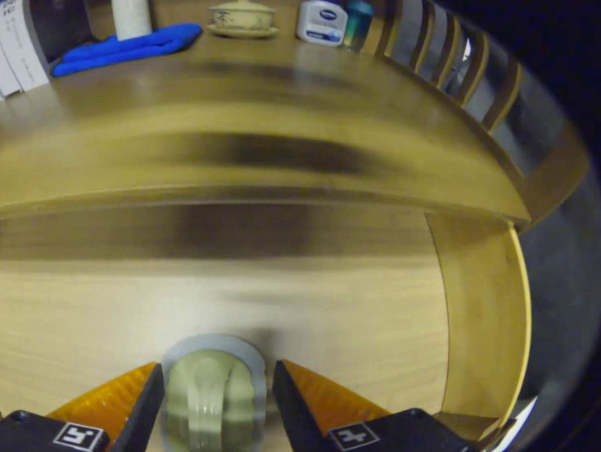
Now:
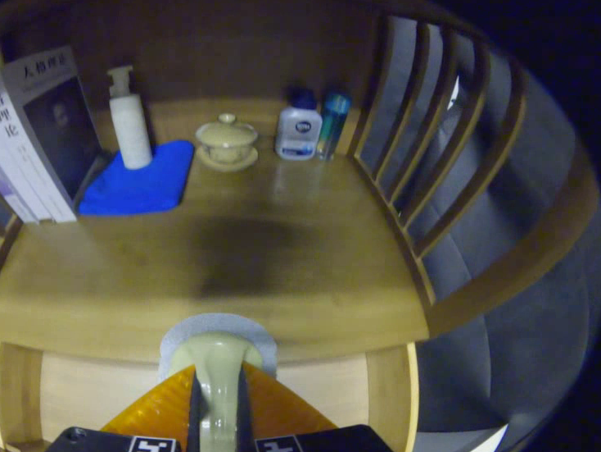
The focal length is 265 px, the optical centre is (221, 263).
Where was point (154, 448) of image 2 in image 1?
on the gripper
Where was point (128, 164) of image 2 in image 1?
[122, 36]
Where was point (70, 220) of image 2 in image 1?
[42, 83]
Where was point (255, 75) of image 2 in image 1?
out of view
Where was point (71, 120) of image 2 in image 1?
[67, 7]
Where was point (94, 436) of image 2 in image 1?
on the gripper
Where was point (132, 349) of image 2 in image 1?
[72, 184]
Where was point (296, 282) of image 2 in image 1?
[361, 110]
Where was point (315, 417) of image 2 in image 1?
on the gripper
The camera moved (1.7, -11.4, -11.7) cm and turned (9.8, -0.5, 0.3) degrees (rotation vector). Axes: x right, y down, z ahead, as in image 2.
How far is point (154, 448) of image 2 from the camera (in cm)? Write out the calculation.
Same point in image 1: it moves with the camera, so can't triangulate
Depth by eye ≈ 5.6 cm
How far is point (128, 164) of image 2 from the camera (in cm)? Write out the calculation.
Same point in image 1: (122, 36)
Lens distortion: too large to triangulate
Depth by eye ≈ 34.8 cm
